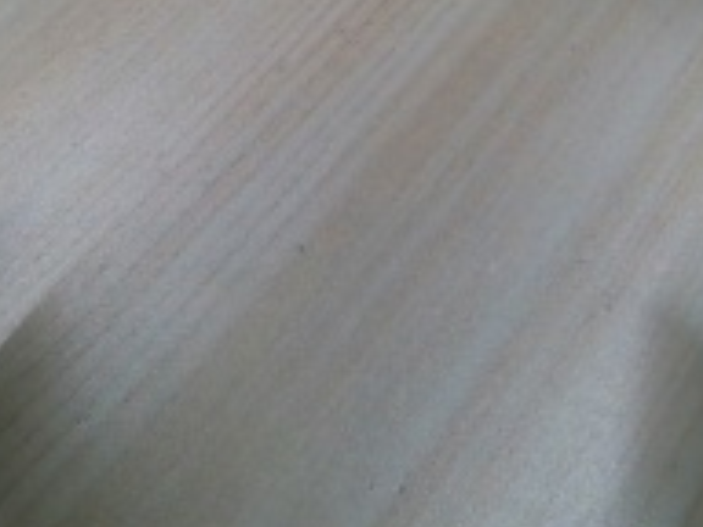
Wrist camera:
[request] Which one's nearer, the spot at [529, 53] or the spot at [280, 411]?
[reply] Weighing the spot at [529, 53] against the spot at [280, 411] for camera distance, the nearer is the spot at [280, 411].
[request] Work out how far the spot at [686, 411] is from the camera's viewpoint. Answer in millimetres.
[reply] The spot at [686, 411] has a depth from the camera of 103 mm.
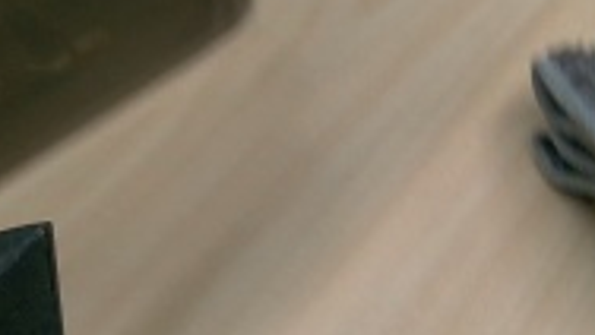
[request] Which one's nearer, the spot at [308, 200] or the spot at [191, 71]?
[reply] Weighing the spot at [308, 200] against the spot at [191, 71] for camera distance, the nearer is the spot at [308, 200].
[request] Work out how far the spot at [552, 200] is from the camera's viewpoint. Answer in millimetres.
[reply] The spot at [552, 200] has a depth from the camera of 214 mm.
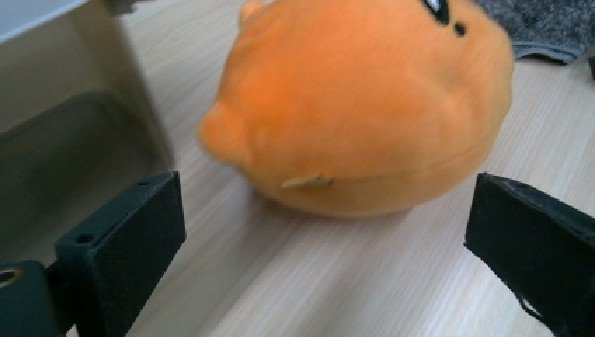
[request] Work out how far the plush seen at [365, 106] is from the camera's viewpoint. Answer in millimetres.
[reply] The plush seen at [365, 106] has a depth from the camera of 128 mm.
